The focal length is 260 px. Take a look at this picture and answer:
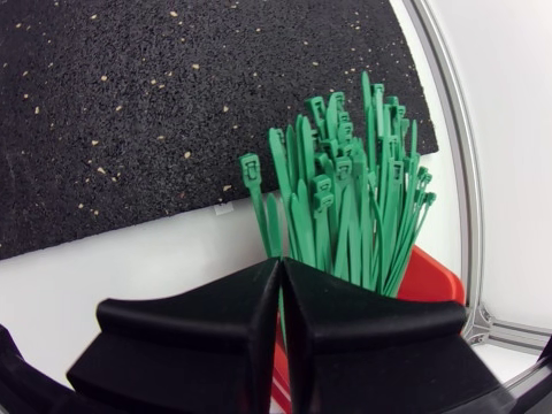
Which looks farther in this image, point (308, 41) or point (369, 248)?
point (308, 41)

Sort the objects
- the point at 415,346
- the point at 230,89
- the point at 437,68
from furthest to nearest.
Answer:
the point at 437,68, the point at 230,89, the point at 415,346

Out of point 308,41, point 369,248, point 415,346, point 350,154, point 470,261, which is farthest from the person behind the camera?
point 470,261

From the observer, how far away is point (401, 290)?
7.92 inches

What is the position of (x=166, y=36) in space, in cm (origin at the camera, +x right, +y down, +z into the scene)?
(-9.0, -13.5, 16.3)

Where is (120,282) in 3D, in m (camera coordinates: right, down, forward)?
(-0.116, 0.057, 0.164)

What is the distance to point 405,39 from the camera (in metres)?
0.297

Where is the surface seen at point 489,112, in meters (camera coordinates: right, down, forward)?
(0.364, -0.157, 0.313)

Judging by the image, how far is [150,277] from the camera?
6.90 inches

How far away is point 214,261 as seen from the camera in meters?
0.198

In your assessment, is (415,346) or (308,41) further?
(308,41)

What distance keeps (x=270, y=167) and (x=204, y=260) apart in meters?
0.090

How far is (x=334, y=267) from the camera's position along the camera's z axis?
144 mm

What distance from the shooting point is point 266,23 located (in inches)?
7.90

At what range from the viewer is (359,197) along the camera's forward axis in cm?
13.6

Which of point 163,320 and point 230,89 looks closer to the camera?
point 163,320

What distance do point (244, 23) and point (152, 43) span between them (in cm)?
8.5

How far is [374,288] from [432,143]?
0.820ft

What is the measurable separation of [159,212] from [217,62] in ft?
0.410

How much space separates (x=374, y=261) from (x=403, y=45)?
1.053 feet

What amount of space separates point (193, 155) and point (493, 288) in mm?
556

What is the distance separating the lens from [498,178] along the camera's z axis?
0.331 meters

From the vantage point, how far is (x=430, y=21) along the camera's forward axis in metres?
0.311
